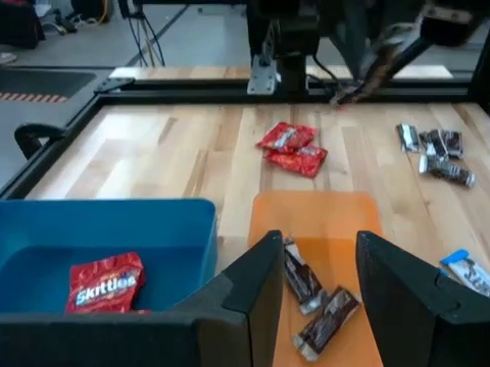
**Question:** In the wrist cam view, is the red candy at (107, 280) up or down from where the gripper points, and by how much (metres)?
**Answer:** down 0.15 meters

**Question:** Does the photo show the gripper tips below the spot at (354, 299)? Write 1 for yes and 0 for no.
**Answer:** 0

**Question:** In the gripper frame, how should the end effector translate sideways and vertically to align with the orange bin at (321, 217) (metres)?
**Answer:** right 0.02 meters, down 0.11 meters

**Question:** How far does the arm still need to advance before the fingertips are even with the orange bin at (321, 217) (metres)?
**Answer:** about 0.24 meters

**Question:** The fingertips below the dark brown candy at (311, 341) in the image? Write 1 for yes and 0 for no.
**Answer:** 0

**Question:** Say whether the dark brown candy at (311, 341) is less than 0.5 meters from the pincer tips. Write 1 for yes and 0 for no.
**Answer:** 1

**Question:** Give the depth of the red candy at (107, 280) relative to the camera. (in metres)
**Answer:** about 0.33 meters

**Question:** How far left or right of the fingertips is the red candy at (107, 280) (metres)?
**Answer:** left 0.20 meters

